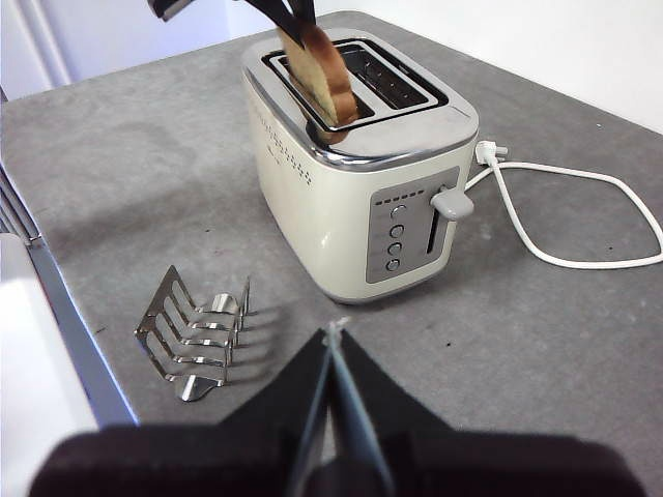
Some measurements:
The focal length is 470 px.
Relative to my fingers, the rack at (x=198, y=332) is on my left.
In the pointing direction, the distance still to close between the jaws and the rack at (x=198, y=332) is 10.6 in.
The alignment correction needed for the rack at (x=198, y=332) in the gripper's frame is 5.3 in to the left and 6.5 in down.
